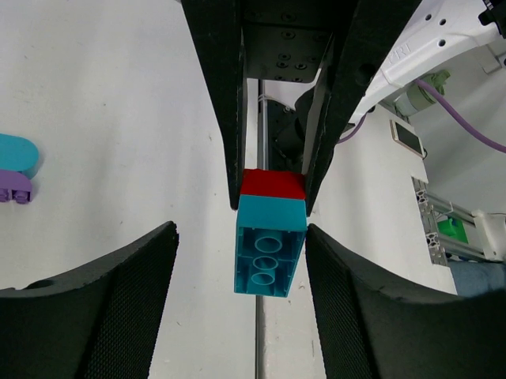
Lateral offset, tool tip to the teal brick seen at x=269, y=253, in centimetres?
right: 1.4 centimetres

